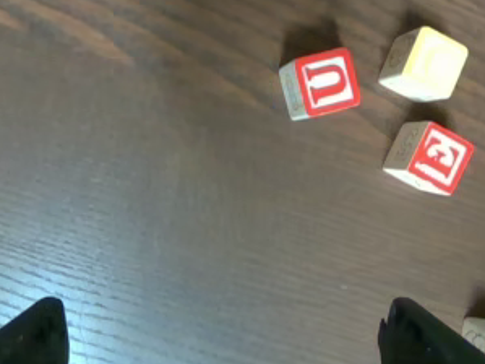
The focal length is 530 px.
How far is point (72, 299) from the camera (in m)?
0.276
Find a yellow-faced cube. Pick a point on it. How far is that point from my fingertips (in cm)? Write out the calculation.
Where the fingertips would meet: at (216, 329), depth ≈ 9.5 cm
Yellow-faced cube: at (424, 62), depth ≈ 27.4 cm
Ahead = object depth − fingertip depth = 27.4 − 9.5 = 17.9 cm
Right of the fingertips ≈ 10.6 cm
Down from the fingertips ≈ -7.5 cm
Total distance = √(ahead² + right² + down²) = √(17.9² + 10.6² + (-7.5)²) = 22.1 cm
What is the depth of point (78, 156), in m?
0.277
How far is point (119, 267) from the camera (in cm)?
28.0
